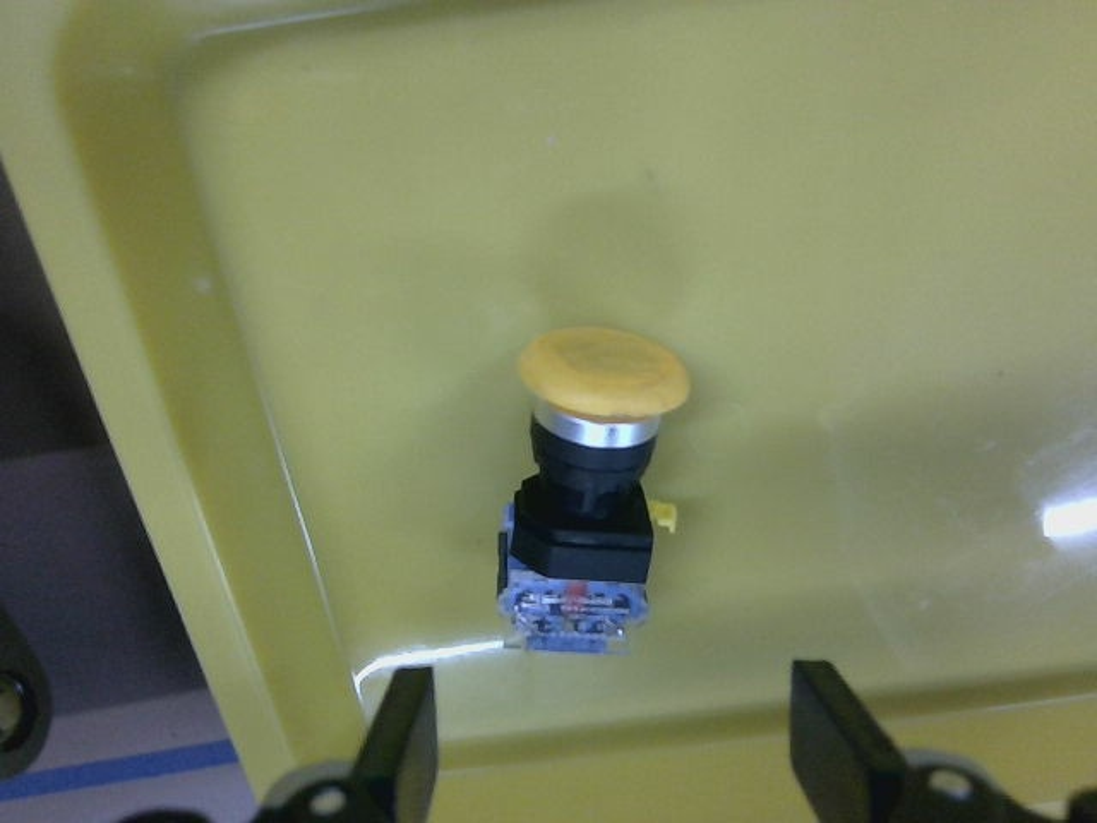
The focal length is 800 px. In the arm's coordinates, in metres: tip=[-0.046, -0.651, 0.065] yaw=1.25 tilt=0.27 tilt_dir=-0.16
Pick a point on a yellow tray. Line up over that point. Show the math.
Yellow tray: at (311, 215)
Spot straight below the gripper: (593, 593)
Gap right in the picture: about -0.062 m
Gap up in the picture: about 0.089 m
Picture right, in the arm's axes = (cos(yaw), sin(yaw)) = (cos(1.25), sin(1.25)) = (0.315, 0.949)
Picture up, in the arm's axes = (-sin(yaw), cos(yaw)) = (-0.949, 0.315)
Move = gap right * picture right + gap up * picture up = -0.062 * (0.315, 0.949) + 0.089 * (-0.949, 0.315) = (-0.104, -0.031) m
Target = tip + move = (-0.046, -0.651) + (-0.104, -0.031) = (-0.150, -0.682) m
Distance to move = sqrt((-0.104)^2 + (-0.031)^2) = 0.109 m
Lined up to begin with (within 0.02 m)? 0.109 >= 0.02, so no
